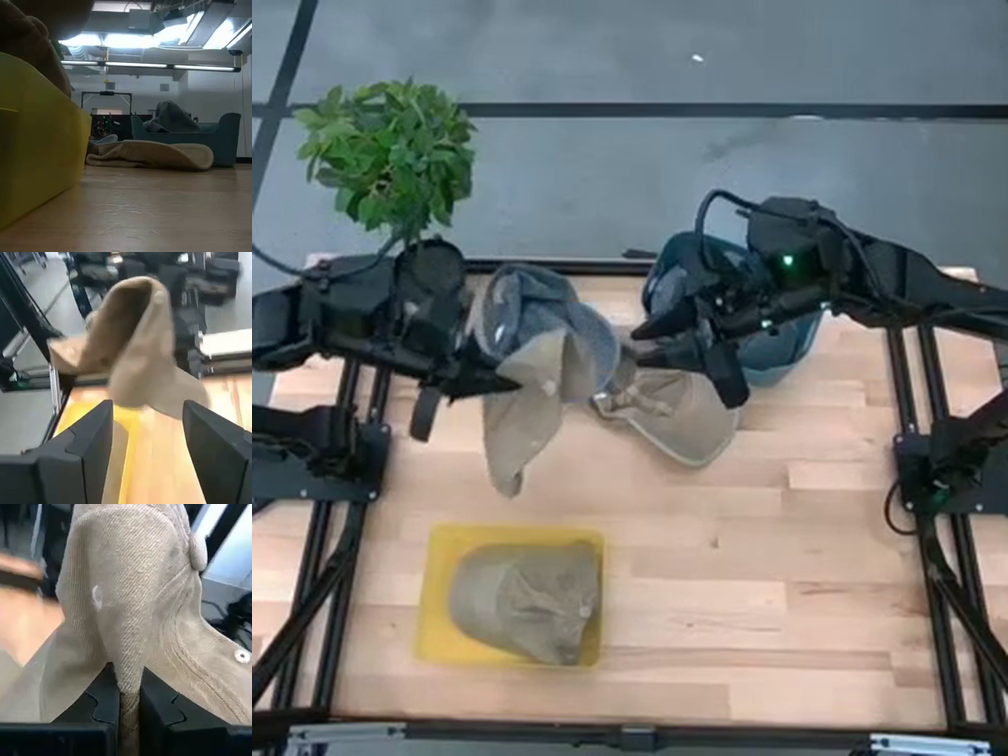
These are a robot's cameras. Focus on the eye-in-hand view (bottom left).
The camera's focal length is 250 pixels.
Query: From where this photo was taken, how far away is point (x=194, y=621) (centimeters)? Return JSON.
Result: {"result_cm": 15.0}
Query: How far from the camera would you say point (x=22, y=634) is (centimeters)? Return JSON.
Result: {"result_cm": 58.7}
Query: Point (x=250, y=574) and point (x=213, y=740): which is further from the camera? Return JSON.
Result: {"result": "point (x=250, y=574)"}
